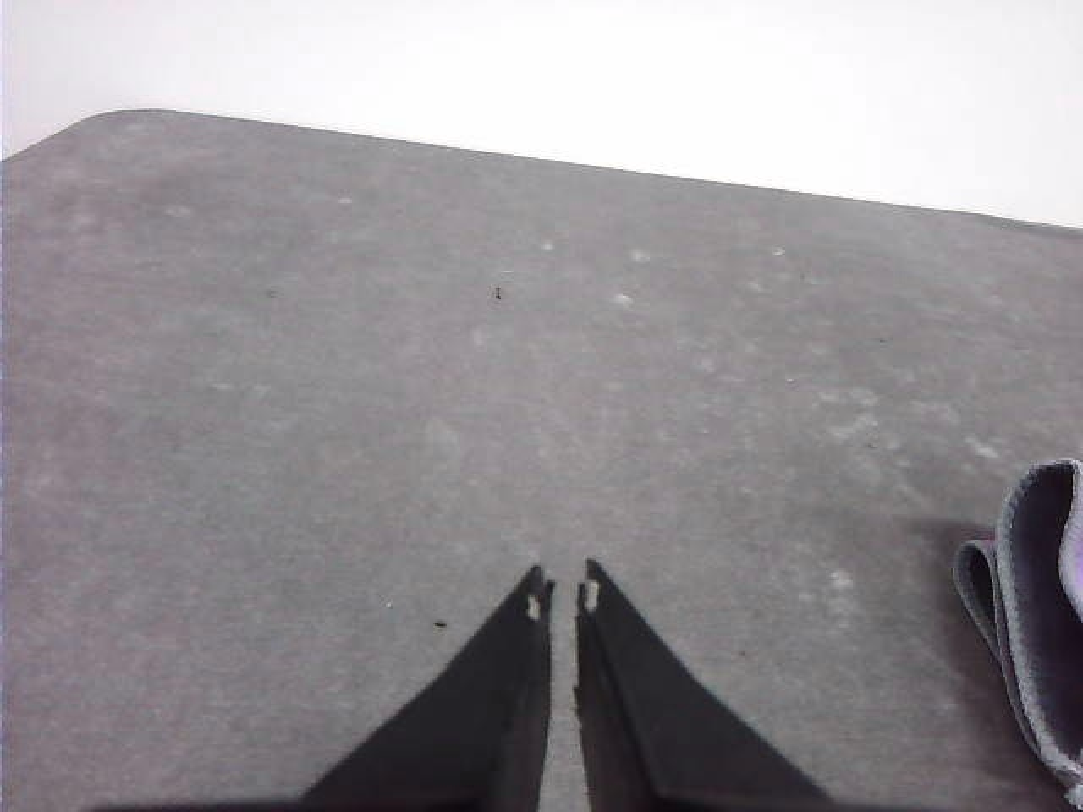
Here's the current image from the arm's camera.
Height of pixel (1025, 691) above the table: 0.02 metres
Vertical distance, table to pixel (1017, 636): 0.02 metres
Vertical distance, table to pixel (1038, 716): 0.02 metres
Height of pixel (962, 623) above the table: 0.00 metres
